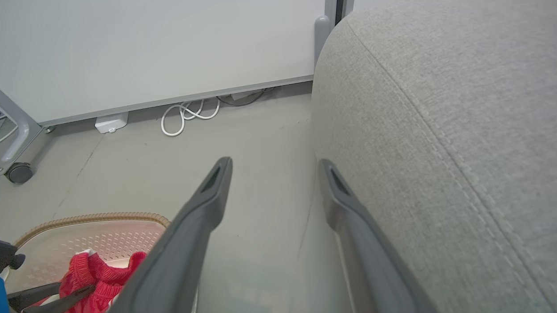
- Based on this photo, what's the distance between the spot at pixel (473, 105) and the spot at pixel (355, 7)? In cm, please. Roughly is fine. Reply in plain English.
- The real-world distance between the spot at pixel (473, 105) and the spot at pixel (355, 7) is approximately 53 centimeters.
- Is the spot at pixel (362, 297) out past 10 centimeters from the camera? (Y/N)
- N
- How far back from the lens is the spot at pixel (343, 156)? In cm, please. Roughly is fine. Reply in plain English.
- The spot at pixel (343, 156) appears at a camera distance of 23 centimeters.
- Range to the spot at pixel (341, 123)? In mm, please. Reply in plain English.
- The distance between the lens and the spot at pixel (341, 123) is 234 millimeters.
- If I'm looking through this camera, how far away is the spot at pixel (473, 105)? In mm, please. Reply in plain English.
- The spot at pixel (473, 105) has a depth from the camera of 130 millimeters.
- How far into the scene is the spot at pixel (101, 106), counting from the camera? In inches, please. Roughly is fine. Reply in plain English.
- In this image, the depth of the spot at pixel (101, 106) is roughly 26 inches.
